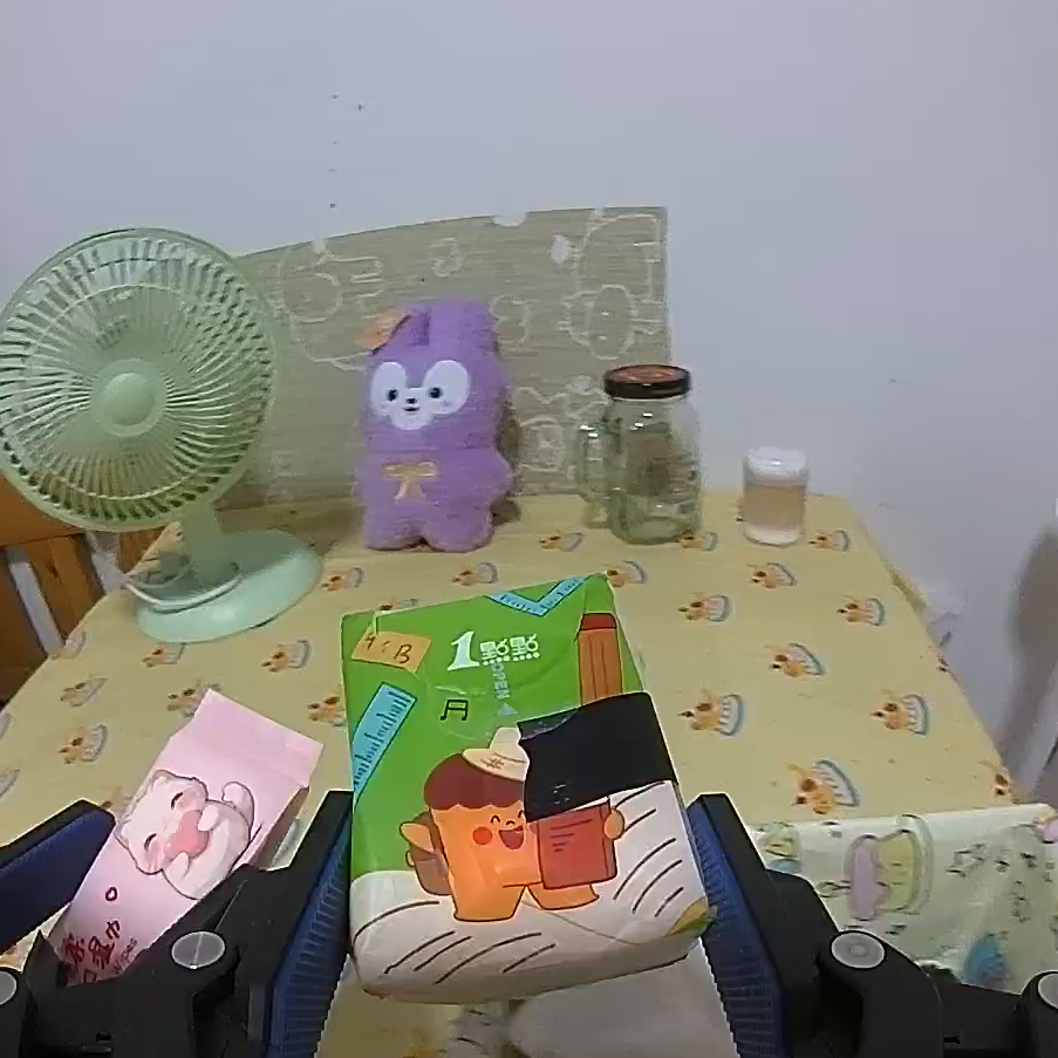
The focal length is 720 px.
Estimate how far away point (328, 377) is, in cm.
66.3
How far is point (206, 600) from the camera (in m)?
0.552
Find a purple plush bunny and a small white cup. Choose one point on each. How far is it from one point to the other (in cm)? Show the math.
Purple plush bunny: pixel (434, 443), depth ~ 58.5 cm
Small white cup: pixel (773, 496), depth ~ 56.5 cm
Offset across the image ~ 28.4 cm
Depth offset = 58.5 - 56.5 = 2.0 cm
Distance = sqrt(offset across the image**2 + depth offset**2) = sqrt(28.4**2 + 2.0**2) = 28.5 cm
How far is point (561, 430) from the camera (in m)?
0.679
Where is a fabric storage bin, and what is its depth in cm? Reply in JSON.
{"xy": [955, 876], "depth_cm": 20.5}
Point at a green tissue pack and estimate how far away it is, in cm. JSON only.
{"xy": [510, 794], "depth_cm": 10.8}
